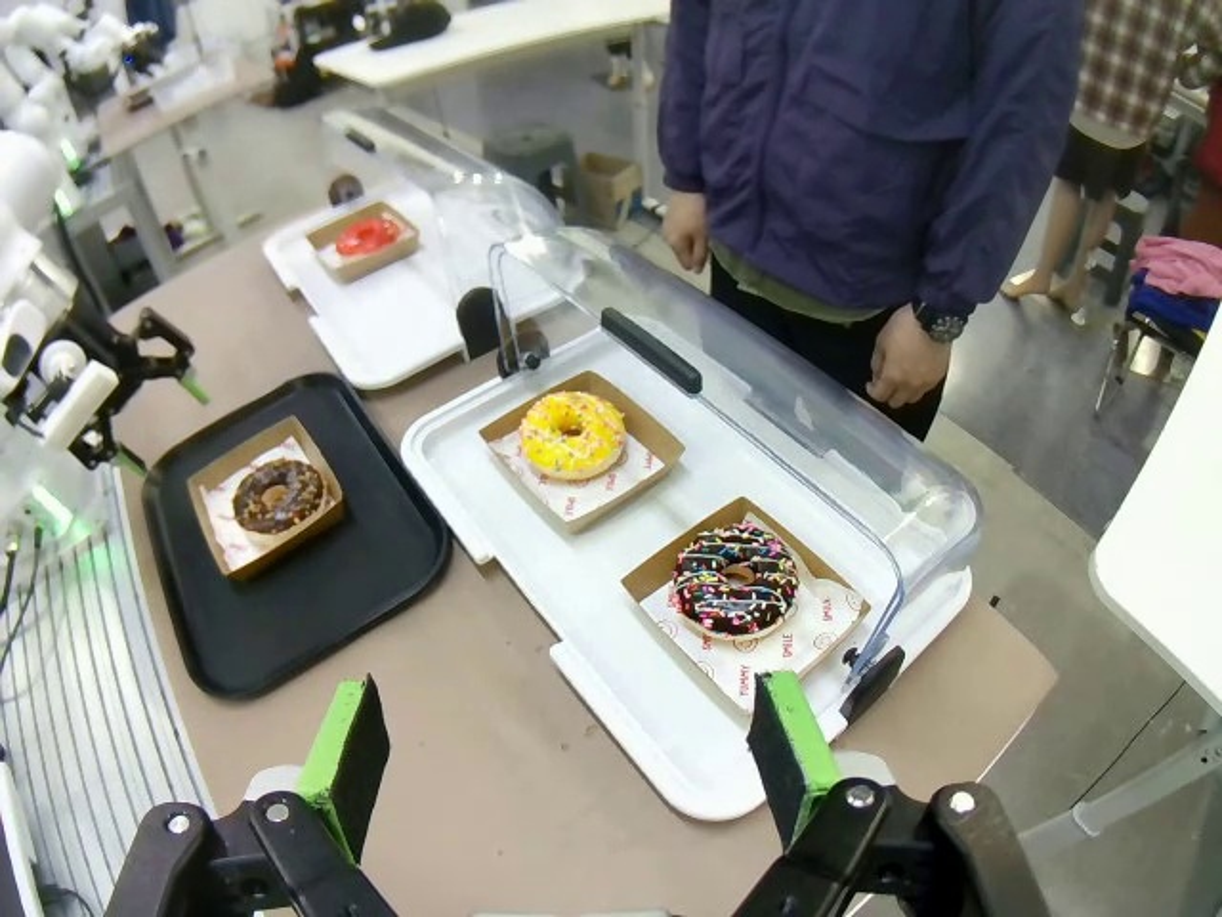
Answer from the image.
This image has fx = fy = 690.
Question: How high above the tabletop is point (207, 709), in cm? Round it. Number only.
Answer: 0

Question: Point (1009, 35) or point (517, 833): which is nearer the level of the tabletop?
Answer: point (517, 833)

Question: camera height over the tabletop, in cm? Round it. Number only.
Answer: 47

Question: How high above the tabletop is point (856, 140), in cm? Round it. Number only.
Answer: 22

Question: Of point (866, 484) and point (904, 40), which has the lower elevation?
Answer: point (866, 484)

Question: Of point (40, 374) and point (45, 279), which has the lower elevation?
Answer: point (40, 374)

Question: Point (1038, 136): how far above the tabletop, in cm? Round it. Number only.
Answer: 28

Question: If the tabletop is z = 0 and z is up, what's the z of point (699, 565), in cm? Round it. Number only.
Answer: 4

